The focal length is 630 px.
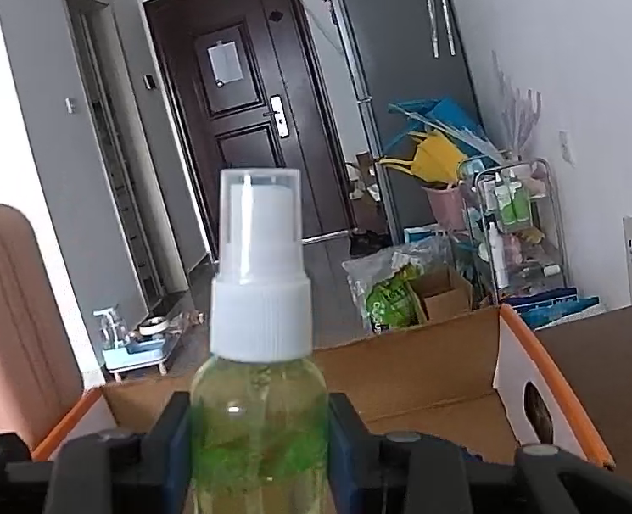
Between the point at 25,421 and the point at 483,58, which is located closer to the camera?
the point at 25,421

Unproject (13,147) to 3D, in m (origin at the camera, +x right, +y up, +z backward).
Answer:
(-1.329, 0.492, -2.546)

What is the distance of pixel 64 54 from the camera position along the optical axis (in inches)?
122.63

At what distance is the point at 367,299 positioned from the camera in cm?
256.2

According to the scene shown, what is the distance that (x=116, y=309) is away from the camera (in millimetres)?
3174

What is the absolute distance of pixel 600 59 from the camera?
1299 mm

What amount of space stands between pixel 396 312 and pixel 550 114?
1.03 m

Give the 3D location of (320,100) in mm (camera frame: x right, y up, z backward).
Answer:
(41, 1157, -4597)

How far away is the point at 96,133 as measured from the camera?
11.010ft

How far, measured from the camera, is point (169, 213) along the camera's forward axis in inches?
160.94

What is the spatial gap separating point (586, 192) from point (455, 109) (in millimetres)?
952

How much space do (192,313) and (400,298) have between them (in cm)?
151.4

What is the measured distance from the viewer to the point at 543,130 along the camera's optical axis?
190.7cm

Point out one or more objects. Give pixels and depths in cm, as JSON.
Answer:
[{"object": "spray bottle", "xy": [260, 409], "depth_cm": 11.4}]

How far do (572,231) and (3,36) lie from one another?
2.42 meters

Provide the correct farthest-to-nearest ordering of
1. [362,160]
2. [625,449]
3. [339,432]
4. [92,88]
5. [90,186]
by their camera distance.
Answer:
[362,160], [92,88], [90,186], [625,449], [339,432]

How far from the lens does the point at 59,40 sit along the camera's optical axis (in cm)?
306.1
